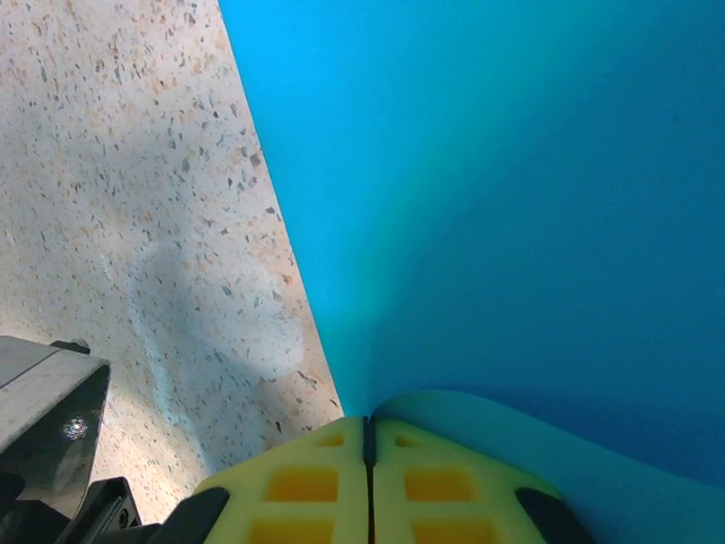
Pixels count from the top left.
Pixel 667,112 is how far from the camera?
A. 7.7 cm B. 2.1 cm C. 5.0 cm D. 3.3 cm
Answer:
C
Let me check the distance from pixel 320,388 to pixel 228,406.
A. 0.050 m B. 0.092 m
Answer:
A
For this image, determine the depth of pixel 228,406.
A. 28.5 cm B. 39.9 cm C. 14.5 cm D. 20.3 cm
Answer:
C
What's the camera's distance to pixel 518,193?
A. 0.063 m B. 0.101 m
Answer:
A
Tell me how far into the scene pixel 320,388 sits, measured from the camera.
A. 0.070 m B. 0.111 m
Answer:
B
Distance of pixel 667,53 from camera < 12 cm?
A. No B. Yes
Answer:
B
